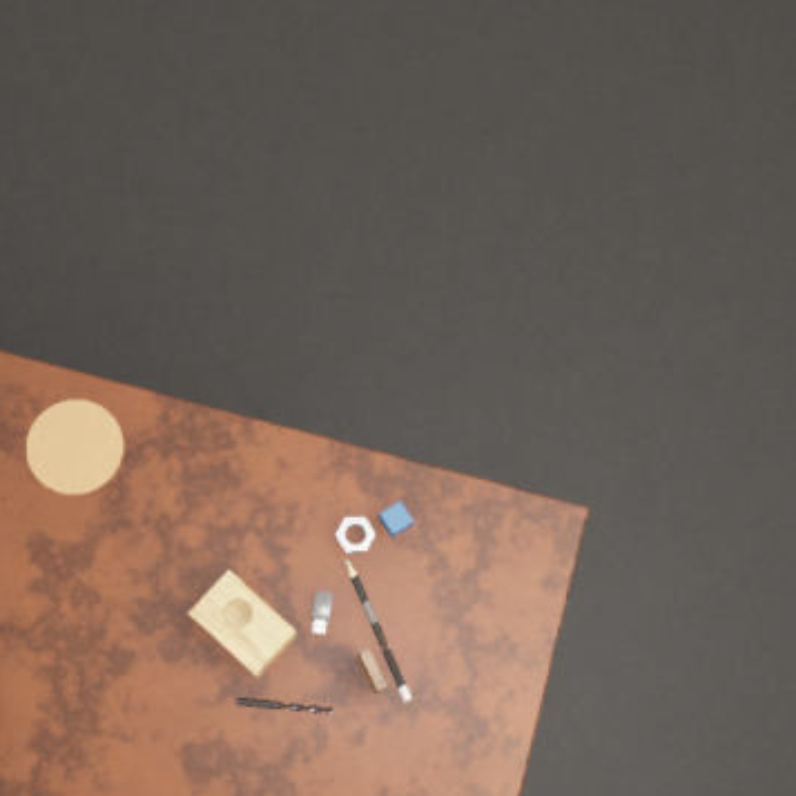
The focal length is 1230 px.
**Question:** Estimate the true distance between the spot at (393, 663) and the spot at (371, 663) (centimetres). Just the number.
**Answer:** 6.6

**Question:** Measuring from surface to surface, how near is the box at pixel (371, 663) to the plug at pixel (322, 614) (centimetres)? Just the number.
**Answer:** 3.7

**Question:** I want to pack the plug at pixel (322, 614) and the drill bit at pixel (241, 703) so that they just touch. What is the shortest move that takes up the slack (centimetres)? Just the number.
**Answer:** 6.6

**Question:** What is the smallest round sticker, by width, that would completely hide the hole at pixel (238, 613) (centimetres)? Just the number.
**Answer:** 2.7

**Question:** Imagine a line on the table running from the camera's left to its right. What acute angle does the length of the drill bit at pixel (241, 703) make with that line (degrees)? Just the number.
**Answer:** 5

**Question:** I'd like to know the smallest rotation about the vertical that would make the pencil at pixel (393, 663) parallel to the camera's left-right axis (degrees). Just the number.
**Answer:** 66

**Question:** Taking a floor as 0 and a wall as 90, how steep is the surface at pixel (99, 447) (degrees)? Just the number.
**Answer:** 0

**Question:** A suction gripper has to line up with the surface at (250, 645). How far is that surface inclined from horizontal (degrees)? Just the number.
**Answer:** 0

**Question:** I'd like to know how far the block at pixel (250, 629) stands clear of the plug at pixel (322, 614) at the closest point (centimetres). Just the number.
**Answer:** 1.4

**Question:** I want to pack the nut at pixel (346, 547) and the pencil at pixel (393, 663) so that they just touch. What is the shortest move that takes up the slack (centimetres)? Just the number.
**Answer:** 0.7

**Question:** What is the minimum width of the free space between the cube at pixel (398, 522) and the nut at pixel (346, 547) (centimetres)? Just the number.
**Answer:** 1.2

